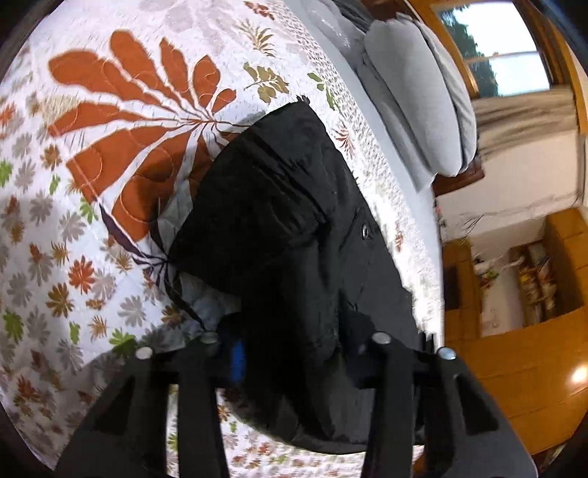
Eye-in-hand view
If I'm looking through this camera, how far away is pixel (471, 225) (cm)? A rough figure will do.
192cm
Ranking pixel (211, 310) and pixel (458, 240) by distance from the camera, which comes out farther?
pixel (458, 240)
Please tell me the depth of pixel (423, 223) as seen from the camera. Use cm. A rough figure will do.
88cm
